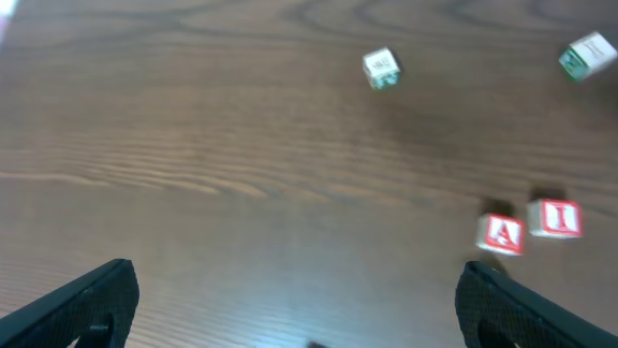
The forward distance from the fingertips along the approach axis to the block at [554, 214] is 18.9 cm.
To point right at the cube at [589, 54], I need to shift 29.9 cm right and 1.0 cm up.
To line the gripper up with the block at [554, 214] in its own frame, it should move 23.8 cm right and 11.5 cm down.
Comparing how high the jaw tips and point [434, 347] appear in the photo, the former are higher.
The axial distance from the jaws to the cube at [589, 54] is 28.8 cm.
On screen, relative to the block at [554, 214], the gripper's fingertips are lower.
